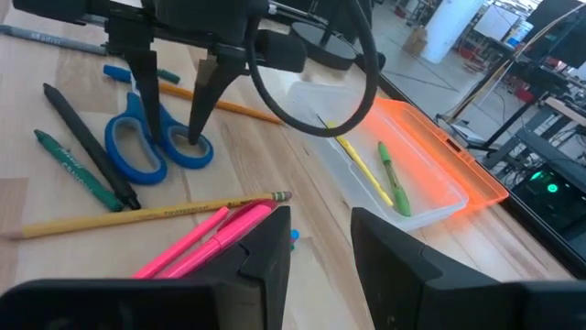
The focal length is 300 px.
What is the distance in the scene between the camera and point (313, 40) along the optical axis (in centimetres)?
59.0

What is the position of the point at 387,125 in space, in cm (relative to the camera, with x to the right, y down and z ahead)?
(12.7, -5.7, 40.3)

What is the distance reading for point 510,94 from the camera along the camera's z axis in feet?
10.668

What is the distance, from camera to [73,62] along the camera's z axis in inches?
11.17

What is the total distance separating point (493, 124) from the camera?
333.5 cm

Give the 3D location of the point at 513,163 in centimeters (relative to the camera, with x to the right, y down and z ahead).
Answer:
(209.2, -3.7, 281.8)

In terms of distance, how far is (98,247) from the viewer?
0.173 m

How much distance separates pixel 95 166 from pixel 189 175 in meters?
0.064

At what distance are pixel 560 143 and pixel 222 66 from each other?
367.7cm

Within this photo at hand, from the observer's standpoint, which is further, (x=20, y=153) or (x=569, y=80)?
(x=569, y=80)

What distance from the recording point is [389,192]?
33.7cm

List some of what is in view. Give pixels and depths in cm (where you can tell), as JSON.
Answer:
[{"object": "green marker", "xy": [389, 174], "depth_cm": 35.0}, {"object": "yellow pen", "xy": [363, 169]}]

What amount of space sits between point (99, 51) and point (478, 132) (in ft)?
12.480

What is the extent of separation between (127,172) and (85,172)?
2.5 centimetres

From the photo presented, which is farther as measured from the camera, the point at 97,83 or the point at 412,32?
the point at 412,32

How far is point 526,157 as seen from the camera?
2707 millimetres

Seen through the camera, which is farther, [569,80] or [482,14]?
[482,14]

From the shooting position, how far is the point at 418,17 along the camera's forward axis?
4.744 meters
